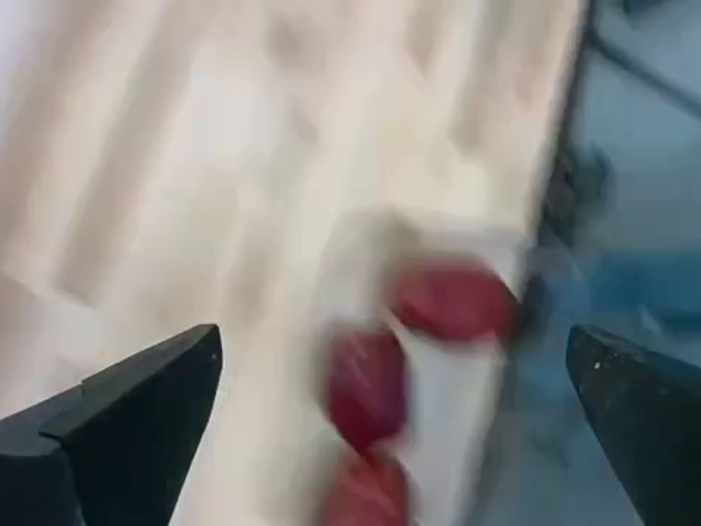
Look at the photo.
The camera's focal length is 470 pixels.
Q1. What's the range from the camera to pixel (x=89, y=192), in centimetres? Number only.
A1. 31

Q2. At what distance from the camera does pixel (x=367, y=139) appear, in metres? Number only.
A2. 0.38

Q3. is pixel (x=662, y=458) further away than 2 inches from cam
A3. Yes.

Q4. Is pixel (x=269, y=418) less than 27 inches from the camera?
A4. Yes.

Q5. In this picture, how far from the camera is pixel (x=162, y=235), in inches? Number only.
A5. 13

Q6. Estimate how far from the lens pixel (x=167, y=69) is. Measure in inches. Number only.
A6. 13

